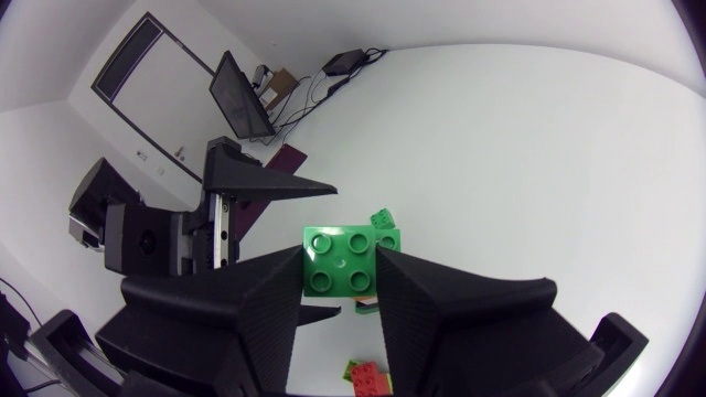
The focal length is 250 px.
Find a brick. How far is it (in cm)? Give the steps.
Location: (343, 260)
Edge pixels: (339, 226), (339, 296)
Size in the image = 296 - 226 = 70 px
Actual size ≈ 3.0 cm
Depth = focal length × actual size / size in the image = 250 × 3.0 / 70 = 10.7 cm
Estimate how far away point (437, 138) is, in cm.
44.5
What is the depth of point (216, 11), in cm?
176.9
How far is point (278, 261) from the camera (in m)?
0.074
